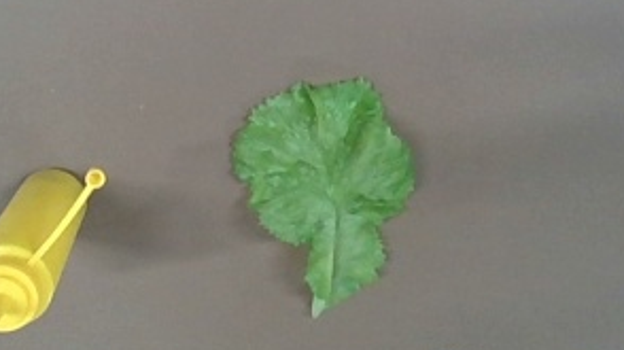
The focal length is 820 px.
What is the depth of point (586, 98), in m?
0.573
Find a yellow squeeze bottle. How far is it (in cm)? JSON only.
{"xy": [13, 274], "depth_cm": 42.3}
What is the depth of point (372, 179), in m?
0.563
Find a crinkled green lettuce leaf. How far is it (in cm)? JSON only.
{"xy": [323, 166], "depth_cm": 56.3}
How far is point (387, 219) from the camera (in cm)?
57.6
